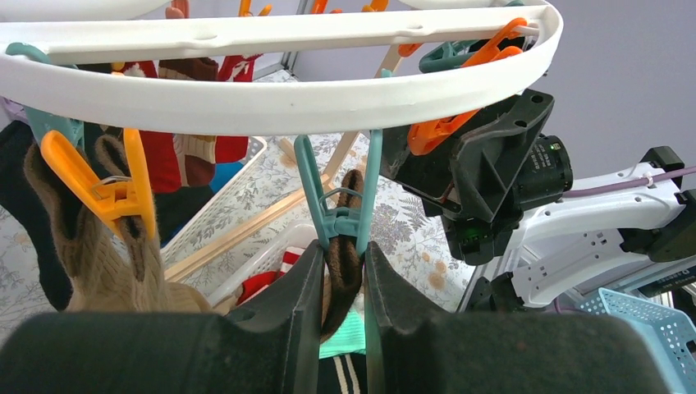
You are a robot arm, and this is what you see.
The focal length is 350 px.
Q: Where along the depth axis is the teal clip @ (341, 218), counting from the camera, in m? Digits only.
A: 0.129
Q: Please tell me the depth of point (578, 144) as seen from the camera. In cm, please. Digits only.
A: 72.6
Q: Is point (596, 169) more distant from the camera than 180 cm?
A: nope
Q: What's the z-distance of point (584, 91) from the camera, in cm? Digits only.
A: 67.5
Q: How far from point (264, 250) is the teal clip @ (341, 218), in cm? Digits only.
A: 40.0
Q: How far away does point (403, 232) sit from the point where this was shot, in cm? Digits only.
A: 78.3
